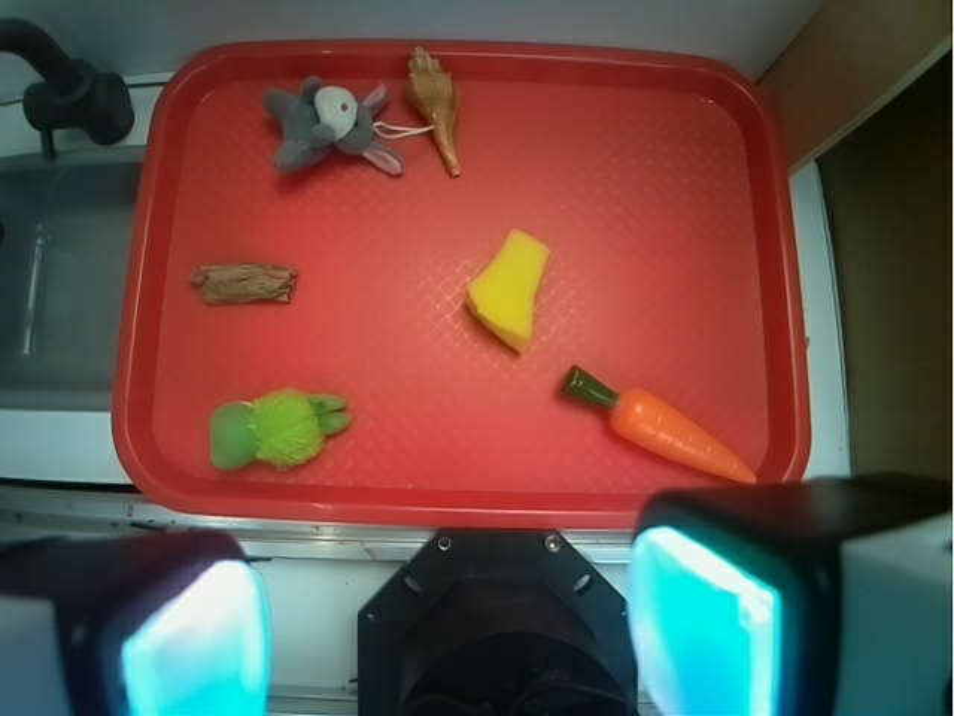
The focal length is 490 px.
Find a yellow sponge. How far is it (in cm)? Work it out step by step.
Position in the image: (509, 288)
Edges: (487, 328), (550, 250)
Apparent size = sqrt((550 - 487)^2 + (328 - 250)^2) = 100 px
Real size ≈ 5.6 cm
Depth = focal length * real size / apparent size = 490 * 5.6 / 100 = 27.4 cm
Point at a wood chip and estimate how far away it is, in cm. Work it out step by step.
Position in the image: (243, 282)
Edges: (243, 263), (245, 303)
Apparent size = sqrt((245 - 243)^2 + (303 - 263)^2) = 40 px
Real size ≈ 2.4 cm
Depth = focal length * real size / apparent size = 490 * 2.4 / 40 = 29.4 cm
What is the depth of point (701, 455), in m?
0.278
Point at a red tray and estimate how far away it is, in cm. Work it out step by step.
Position in the image: (656, 224)
Edges: (128, 278), (798, 291)
Apparent size = sqrt((798 - 128)^2 + (291 - 278)^2) = 670 px
Real size ≈ 41.0 cm
Depth = focal length * real size / apparent size = 490 * 41.0 / 670 = 30.0 cm
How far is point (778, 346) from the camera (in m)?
0.294
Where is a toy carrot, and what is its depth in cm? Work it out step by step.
Position in the image: (668, 430)
Edges: (565, 379), (753, 473)
Apparent size = sqrt((753 - 565)^2 + (473 - 379)^2) = 210 px
Real size ≈ 12.6 cm
Depth = focal length * real size / apparent size = 490 * 12.6 / 210 = 29.4 cm
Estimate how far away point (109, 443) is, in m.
0.295
